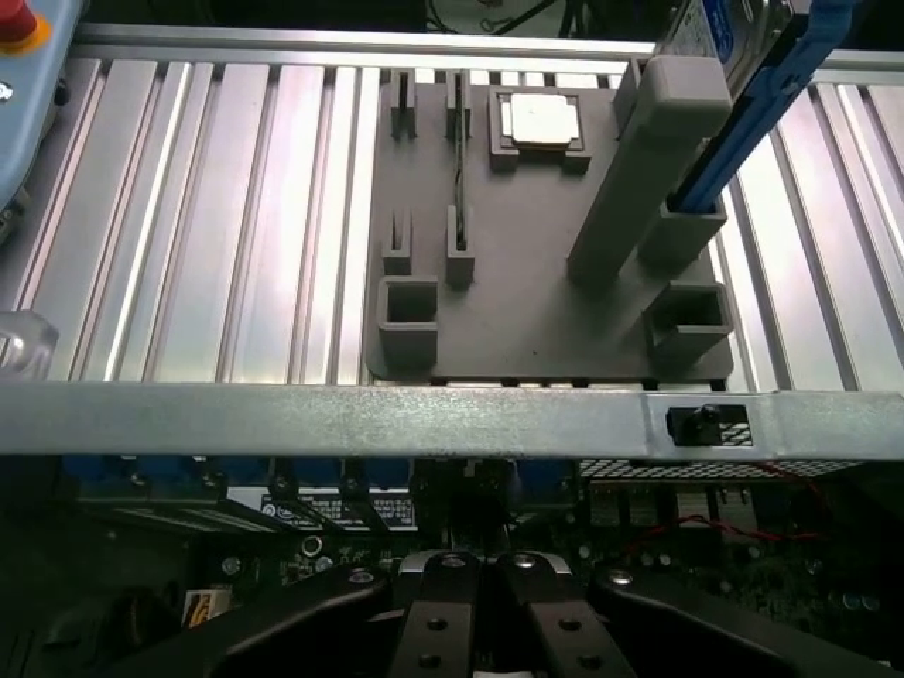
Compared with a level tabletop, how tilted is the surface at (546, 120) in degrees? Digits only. 5
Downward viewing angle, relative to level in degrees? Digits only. 66
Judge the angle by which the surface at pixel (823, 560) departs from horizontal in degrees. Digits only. 2
